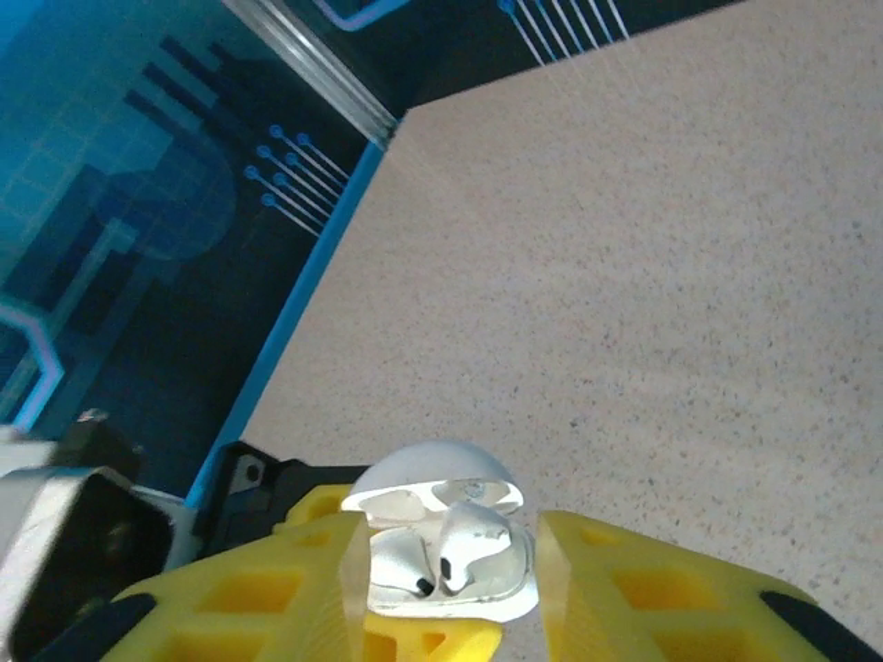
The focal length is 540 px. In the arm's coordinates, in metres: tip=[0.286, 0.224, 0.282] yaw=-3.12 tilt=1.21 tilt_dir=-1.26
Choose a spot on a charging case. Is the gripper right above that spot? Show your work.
Charging case: pixel (409, 490)
Going straight down, the gripper lands: below the image
Offset right in the image ~ -0.030 m
Offset up in the image ~ 0.024 m
Image right, in the arm's axes = (cos(yaw), sin(yaw)) = (cos(-3.12), sin(-3.12)) = (-1.000, -0.022)
Image up, in the arm's axes = (-sin(yaw), cos(yaw)) = (0.022, -1.000)
Move = offset right * image right + offset up * image up = -0.030 * (-1.000, -0.022) + 0.024 * (0.022, -1.000) = (0.031, -0.023) m
Target = tip + move = (0.286, 0.224) + (0.031, -0.023) = (0.317, 0.201) m
Distance to move = sqrt(0.031**2 + (-0.023)**2) = 0.039 m
Lined up (within 0.02 m)? 0.039 >= 0.02, so no
